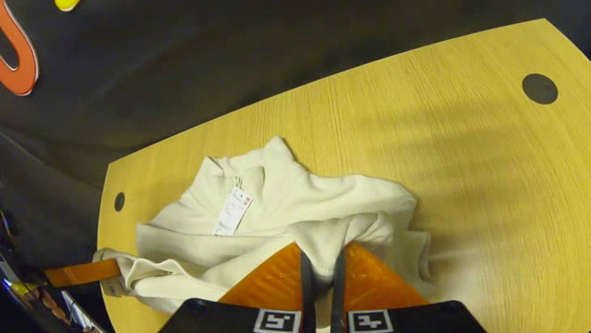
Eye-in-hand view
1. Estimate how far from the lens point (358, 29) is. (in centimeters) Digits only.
32.4
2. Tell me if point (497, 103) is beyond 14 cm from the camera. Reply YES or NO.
YES
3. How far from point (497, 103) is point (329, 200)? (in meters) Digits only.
0.269
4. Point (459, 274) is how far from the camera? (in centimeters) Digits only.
21.9
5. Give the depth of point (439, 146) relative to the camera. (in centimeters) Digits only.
28.6
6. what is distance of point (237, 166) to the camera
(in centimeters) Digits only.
41.0
